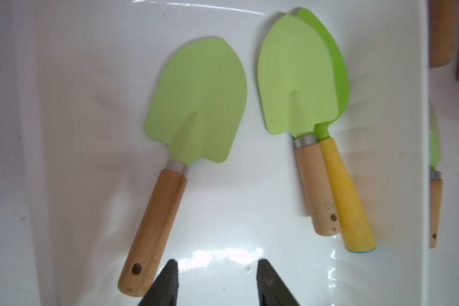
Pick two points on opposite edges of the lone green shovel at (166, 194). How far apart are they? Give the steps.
Real span: about 19.5 cm
Edges: (131, 295), (221, 39)
Span in pixels = sqrt((221 - 131)^2 + (295 - 39)^2) = 271 px
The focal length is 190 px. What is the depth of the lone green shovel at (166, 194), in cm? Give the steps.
Depth = focal length * real span / span in pixels = 190 * 19.5 / 271 = 13.7 cm
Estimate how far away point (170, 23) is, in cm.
15.1
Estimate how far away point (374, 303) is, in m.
0.176
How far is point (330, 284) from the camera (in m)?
0.206
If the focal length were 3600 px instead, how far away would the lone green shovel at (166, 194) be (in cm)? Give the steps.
Depth = focal length * real span / span in pixels = 3600 * 19.5 / 271 = 259.0 cm
